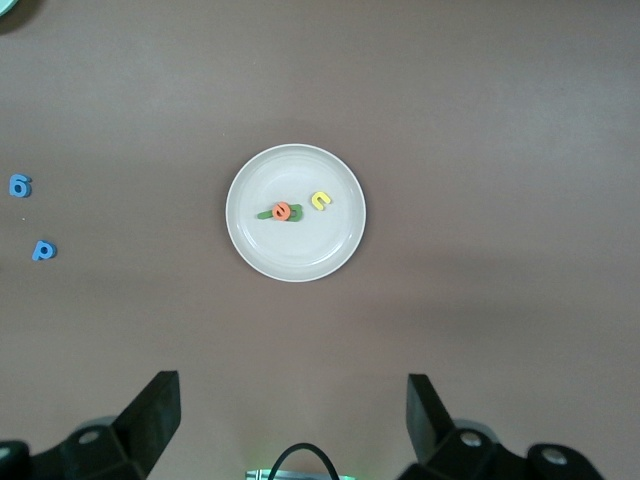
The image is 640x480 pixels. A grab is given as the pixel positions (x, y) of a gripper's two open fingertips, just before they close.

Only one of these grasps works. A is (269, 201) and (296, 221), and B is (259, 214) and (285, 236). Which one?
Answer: A

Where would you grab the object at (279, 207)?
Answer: [[270, 199], [295, 224]]

